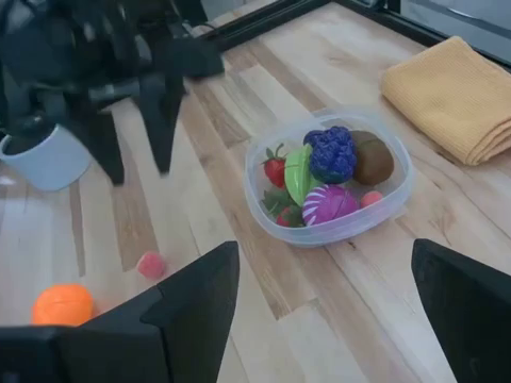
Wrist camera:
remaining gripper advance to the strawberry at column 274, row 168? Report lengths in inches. 11.4 in
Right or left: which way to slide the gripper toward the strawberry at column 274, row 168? left
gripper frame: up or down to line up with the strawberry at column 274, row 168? down
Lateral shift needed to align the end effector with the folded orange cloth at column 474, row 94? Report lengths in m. 0.208 m right
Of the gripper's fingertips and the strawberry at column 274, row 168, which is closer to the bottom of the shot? the gripper's fingertips
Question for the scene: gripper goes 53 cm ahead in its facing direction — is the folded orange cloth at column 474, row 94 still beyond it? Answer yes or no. no
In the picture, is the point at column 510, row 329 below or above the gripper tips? below
